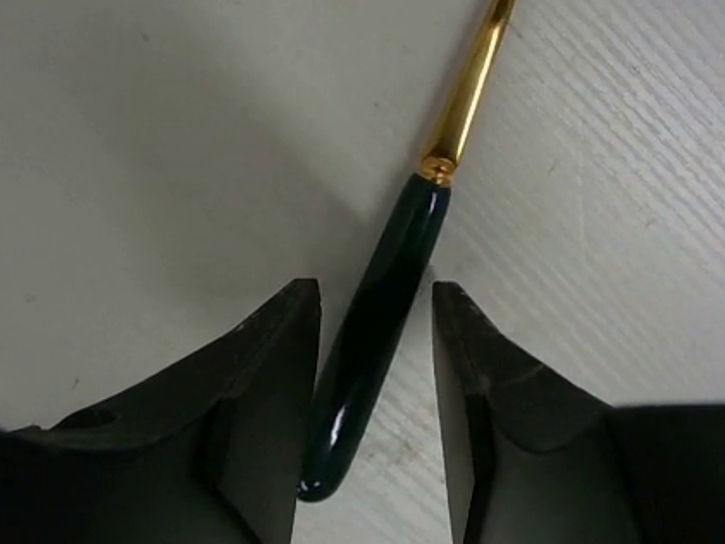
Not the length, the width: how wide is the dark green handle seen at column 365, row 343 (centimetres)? 1.4 centimetres wide.
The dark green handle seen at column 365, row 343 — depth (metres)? About 0.152 metres from the camera.
